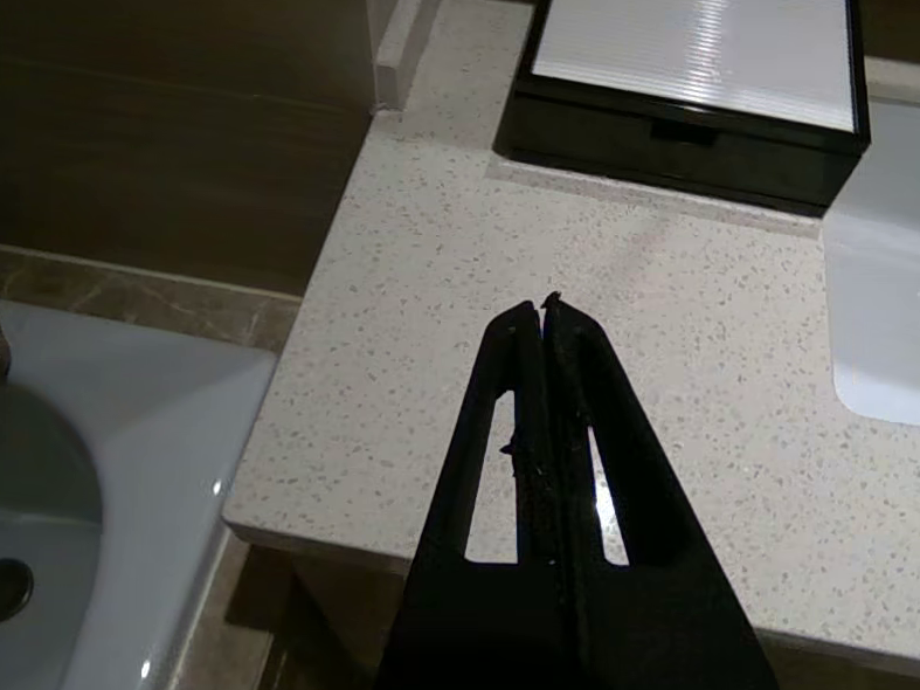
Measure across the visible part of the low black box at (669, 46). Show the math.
Real span ≈ 21.6 cm
Edges: (531, 20), (865, 83)
Span in the image = sqrt((865 - 531)^2 + (83 - 20)^2) = 340 px
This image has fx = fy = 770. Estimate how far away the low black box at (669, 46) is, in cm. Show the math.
Distance = focal length * real span / span in the image = 770 * 21.6 / 340 = 48.9 cm
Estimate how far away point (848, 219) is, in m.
0.677
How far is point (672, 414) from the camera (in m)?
0.428
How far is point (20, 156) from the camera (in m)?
0.653
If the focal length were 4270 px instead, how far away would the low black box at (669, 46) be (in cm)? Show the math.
Distance = focal length * real span / span in the image = 4270 * 21.6 / 340 = 271.3 cm
